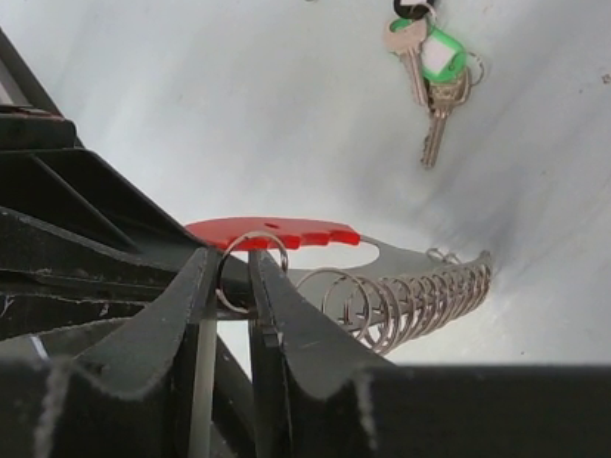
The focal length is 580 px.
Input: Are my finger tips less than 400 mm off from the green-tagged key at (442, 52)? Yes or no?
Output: Yes.
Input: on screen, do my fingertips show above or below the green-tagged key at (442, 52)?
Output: Below.
